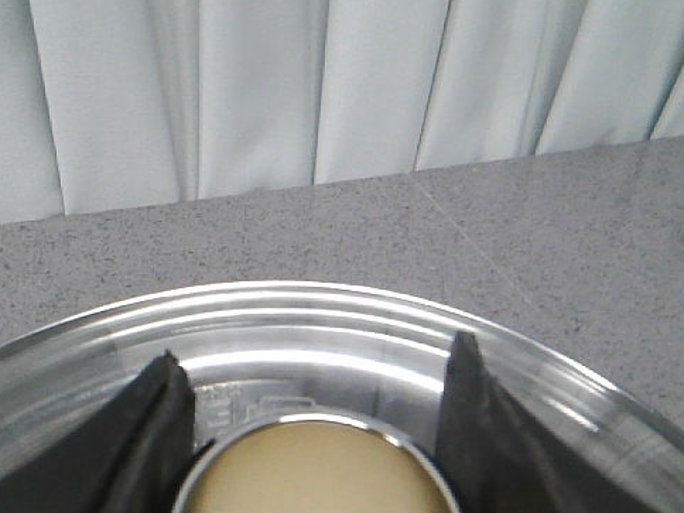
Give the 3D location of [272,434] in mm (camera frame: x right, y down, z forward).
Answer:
(-11, 27, 107)

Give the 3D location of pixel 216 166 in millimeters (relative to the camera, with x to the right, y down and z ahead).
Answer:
(-93, -67, 513)

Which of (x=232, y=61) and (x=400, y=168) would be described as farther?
(x=400, y=168)

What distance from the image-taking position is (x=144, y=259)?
0.457 meters

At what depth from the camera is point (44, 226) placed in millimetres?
473

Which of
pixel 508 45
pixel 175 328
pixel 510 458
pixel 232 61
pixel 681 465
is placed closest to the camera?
pixel 510 458

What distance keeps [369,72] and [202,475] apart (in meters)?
0.449

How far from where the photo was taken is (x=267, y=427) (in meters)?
0.108

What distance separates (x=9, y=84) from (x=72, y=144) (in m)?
0.053

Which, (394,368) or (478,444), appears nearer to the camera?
(478,444)

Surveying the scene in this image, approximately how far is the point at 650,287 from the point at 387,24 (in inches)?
10.28

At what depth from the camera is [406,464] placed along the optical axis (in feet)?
0.342

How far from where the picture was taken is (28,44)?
0.408 meters

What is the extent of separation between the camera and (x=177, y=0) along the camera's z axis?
43.3cm

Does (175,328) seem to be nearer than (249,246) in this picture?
Yes

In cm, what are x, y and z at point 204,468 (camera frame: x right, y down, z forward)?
(-2.0, 3.1, 10.1)

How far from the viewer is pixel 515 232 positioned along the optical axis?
53.1cm

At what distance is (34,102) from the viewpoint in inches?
16.88

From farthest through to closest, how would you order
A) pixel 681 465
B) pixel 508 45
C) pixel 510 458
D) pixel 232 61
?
1. pixel 508 45
2. pixel 232 61
3. pixel 681 465
4. pixel 510 458

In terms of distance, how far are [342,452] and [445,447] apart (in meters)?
0.026

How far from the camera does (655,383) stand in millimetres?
411

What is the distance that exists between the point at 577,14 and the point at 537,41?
3.9cm

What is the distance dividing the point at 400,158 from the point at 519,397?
41.9cm
